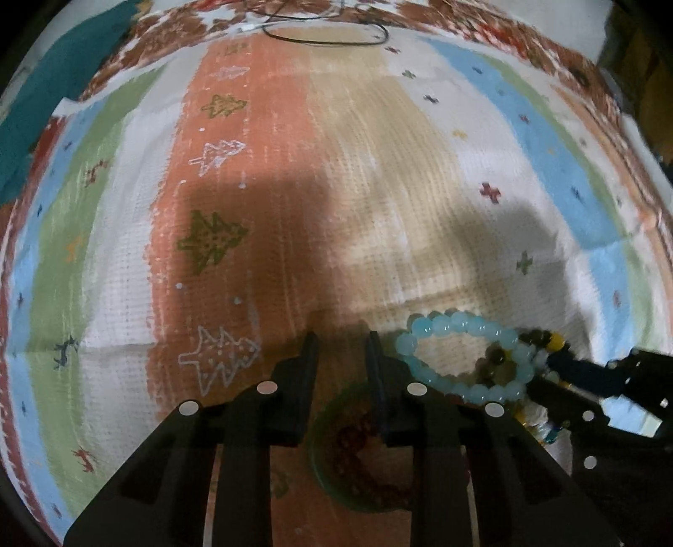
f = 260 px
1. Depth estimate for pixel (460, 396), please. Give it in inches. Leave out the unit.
4.3
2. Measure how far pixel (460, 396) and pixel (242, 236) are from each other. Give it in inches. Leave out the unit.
5.6
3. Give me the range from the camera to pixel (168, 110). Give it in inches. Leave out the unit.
6.5
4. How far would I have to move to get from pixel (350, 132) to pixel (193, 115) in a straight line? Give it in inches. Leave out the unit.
5.5
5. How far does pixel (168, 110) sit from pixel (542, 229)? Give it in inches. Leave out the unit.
13.5
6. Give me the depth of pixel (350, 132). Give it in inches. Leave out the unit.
6.5
